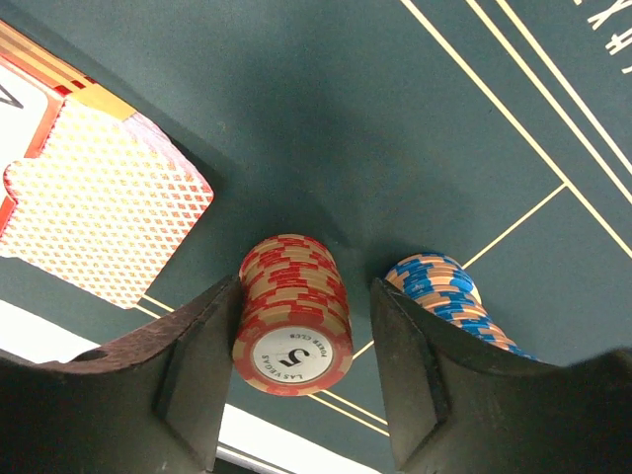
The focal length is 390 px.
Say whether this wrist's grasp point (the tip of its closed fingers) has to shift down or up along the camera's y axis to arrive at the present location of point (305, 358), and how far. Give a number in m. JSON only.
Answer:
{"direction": "down", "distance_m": 0.021}

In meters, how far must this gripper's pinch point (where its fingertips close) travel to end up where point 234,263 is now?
0.034

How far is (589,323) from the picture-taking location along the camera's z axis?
190 millimetres

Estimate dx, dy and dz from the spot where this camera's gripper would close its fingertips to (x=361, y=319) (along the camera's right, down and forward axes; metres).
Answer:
(0.025, 0.020, 0.033)

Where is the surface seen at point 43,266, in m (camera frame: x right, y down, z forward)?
(-0.096, 0.011, 0.137)

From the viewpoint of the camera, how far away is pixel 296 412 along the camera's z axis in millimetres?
216

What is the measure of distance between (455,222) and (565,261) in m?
0.057

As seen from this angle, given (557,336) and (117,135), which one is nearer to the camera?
(117,135)

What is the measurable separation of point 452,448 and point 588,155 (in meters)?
0.130

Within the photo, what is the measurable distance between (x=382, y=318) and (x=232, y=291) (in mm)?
49

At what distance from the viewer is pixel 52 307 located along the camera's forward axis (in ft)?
0.562

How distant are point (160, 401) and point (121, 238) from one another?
0.080 meters

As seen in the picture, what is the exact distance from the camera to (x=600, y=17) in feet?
0.397

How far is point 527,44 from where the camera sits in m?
0.124

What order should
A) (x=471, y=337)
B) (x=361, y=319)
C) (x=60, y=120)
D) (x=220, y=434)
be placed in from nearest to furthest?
1. (x=471, y=337)
2. (x=60, y=120)
3. (x=361, y=319)
4. (x=220, y=434)

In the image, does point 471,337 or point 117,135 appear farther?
point 117,135

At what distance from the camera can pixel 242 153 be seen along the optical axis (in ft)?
0.456

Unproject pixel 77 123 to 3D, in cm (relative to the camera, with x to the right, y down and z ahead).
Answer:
(-6.9, -3.2, 11.2)

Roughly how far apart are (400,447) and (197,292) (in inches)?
4.18

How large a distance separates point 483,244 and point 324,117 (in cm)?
8.6

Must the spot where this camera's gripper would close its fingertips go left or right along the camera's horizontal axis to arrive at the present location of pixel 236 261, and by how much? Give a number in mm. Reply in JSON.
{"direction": "left", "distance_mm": 29}

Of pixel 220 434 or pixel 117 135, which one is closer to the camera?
pixel 117 135

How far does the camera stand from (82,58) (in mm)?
121

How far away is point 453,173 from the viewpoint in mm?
146

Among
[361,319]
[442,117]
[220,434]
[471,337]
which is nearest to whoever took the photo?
[471,337]

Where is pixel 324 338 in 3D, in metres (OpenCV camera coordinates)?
(0.003, 0.032, 0.121)

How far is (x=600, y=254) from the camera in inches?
6.65
